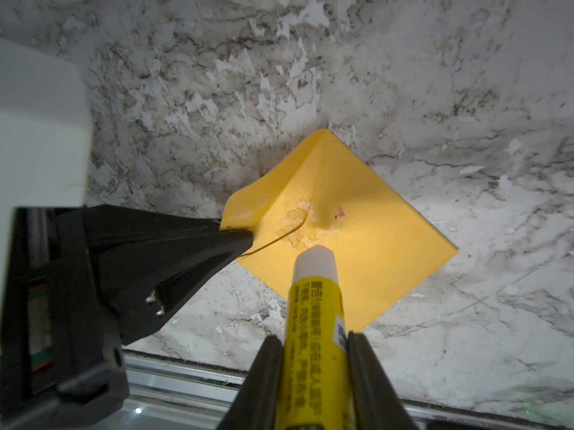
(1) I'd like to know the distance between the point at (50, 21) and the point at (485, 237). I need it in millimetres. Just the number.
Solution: 284
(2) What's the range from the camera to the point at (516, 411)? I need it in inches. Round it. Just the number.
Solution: 7
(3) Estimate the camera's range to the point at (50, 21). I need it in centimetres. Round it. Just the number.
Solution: 15
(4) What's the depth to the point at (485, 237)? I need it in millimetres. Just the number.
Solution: 138
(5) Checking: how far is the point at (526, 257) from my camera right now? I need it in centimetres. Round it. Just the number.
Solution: 14
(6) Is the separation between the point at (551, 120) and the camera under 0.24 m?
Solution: yes
